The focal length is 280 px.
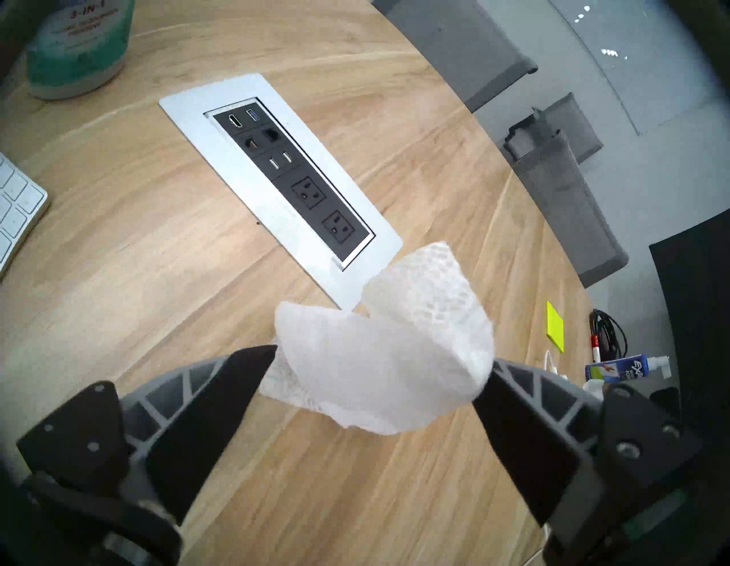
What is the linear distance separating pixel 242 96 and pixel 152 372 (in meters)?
0.255

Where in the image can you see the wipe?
[389,357]

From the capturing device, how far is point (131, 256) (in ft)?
0.528

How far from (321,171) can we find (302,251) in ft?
0.317

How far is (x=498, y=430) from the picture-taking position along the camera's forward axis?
0.249 feet

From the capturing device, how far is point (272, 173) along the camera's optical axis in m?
0.242

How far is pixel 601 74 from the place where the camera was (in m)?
1.356

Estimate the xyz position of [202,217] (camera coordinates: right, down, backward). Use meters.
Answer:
(-0.117, -0.044, -0.196)

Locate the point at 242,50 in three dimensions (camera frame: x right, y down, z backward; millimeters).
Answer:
(-132, -252, -268)

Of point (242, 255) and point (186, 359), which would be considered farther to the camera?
point (242, 255)

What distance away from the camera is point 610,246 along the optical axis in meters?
0.670

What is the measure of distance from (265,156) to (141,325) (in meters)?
0.172

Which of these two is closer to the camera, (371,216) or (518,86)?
(371,216)

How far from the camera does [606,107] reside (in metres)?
1.471

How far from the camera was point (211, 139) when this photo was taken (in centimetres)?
21.8

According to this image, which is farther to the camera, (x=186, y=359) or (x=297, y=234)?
(x=297, y=234)

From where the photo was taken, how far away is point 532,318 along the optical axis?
17.77 inches

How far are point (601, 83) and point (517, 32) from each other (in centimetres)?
64.6
